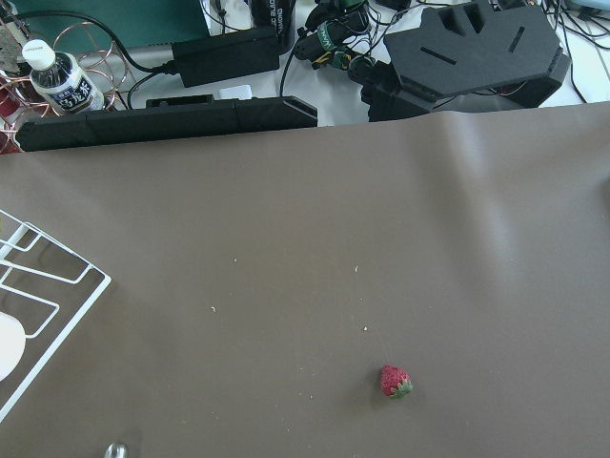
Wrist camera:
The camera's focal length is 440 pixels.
the red strawberry observed depth (cm):
46.4
estimated width of the red strawberry (cm):
3.1
